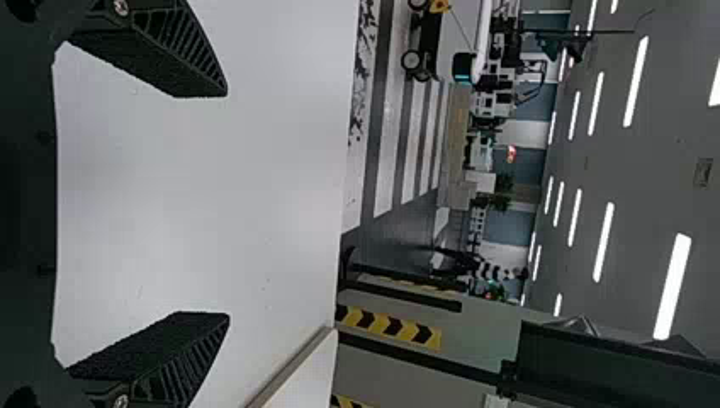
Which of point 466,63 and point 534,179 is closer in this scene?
point 466,63

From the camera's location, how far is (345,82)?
1.913 ft

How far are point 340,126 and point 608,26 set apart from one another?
8.641 meters

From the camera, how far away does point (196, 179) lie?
32.2cm

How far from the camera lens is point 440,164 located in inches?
251.23

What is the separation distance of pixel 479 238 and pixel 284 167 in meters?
11.837

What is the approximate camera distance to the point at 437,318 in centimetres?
248.9

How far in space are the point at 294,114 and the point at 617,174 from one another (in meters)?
6.433

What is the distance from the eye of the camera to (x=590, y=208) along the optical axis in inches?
266.09

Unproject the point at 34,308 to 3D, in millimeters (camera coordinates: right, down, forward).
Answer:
(-89, 29, 98)

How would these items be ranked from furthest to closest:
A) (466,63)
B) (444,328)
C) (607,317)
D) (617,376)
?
(607,317), (466,63), (444,328), (617,376)

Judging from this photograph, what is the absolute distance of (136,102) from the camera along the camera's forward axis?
0.260m

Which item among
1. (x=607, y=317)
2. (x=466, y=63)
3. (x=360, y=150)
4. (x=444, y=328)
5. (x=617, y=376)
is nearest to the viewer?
(x=617, y=376)

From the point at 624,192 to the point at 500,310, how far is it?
3.702m

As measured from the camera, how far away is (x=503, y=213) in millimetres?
11349

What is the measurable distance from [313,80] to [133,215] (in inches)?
11.57

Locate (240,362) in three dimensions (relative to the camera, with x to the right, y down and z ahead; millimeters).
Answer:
(-143, 184, 420)

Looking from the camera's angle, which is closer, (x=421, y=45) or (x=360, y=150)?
(x=360, y=150)

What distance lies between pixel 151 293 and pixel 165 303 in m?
0.019

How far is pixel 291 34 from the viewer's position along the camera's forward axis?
425 mm

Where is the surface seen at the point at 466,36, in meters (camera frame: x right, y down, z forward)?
(0.870, -1.439, 3.185)

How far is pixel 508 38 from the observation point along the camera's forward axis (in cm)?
852.1

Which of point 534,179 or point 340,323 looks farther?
point 534,179
